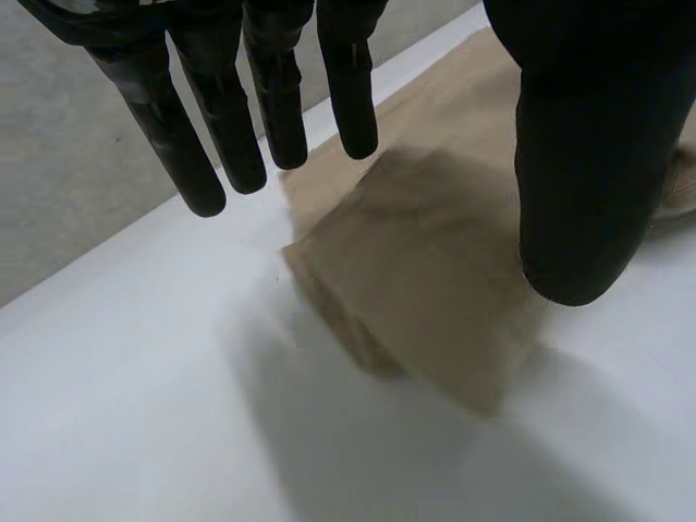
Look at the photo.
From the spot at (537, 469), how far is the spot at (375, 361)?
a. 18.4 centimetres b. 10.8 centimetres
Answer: b.
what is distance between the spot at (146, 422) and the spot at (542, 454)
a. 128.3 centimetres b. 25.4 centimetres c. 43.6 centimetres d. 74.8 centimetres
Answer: b.
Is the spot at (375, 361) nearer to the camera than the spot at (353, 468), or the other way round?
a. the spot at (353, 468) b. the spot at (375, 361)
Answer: a.
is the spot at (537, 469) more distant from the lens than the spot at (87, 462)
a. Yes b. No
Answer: b.
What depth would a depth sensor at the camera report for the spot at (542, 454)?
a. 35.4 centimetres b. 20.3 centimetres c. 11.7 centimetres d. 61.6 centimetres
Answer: b.
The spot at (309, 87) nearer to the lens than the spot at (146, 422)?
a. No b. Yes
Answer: a.
